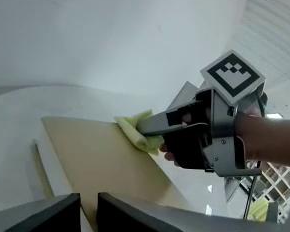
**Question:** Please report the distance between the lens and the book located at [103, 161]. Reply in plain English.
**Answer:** The depth is 15.3 centimetres.

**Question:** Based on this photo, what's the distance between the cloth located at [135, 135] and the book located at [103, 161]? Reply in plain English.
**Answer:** It comes to 9.4 centimetres.

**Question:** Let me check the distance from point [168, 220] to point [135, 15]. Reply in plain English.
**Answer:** Straight line: 52.2 centimetres.

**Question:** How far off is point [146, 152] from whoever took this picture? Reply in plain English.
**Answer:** Close to 24.8 centimetres.

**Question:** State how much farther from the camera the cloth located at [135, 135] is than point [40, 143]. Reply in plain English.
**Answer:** About 10.5 centimetres.

